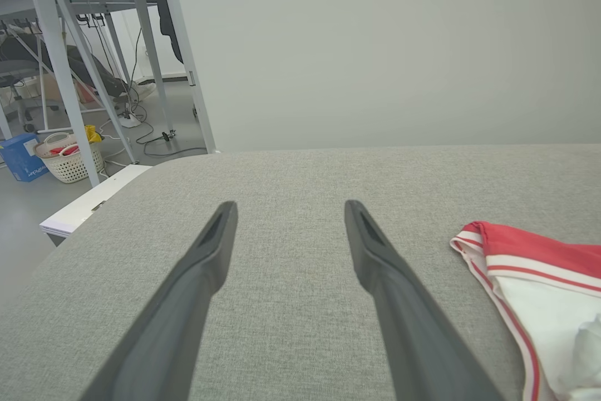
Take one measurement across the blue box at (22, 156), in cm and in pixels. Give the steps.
Actual size ≈ 22.4 cm
Opposite edges: (14, 137), (32, 180)
Size in the image = √((32 - 14)² + (180 - 137)²) = 47 px
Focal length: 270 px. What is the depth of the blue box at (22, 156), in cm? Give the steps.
Depth = focal length × actual size / size in the image = 270 × 22.4 / 47 = 128.7 cm
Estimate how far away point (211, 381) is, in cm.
18.3
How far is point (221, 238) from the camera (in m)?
0.08
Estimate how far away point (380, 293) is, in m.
0.07
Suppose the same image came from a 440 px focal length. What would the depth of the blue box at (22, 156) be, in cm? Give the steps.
Depth = focal length × actual size / size in the image = 440 × 22.4 / 47 = 209.7 cm
